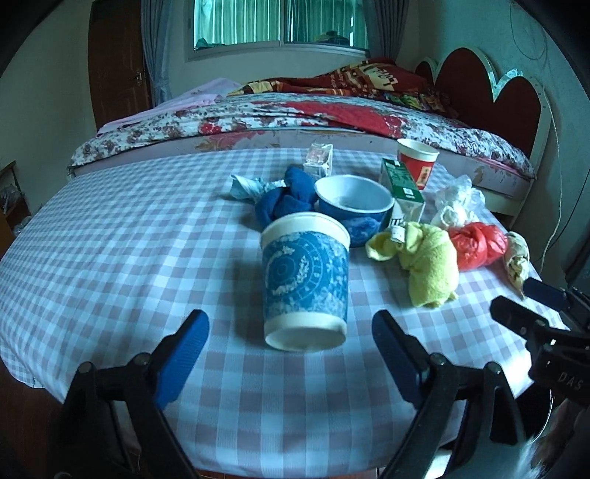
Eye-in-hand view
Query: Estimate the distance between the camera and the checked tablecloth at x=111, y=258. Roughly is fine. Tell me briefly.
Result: I'd say 0.22 m.
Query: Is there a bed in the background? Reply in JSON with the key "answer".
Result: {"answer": "yes"}
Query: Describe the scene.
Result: A table with a blue and white checked cloth stands in a bedroom, with a blue patterned paper cup in front. Behind it are a bowl, a red and white cup, a green and white box, crumpled cloths and plastic bags. Beyond the table is a bed with floral bedding, near a window with green curtains.
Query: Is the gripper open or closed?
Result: It is open.
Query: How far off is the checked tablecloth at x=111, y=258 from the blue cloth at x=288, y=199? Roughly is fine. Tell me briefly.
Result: Close to 0.23 m.
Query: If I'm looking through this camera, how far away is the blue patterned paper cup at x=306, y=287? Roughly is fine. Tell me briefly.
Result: Estimated at 0.13 m.
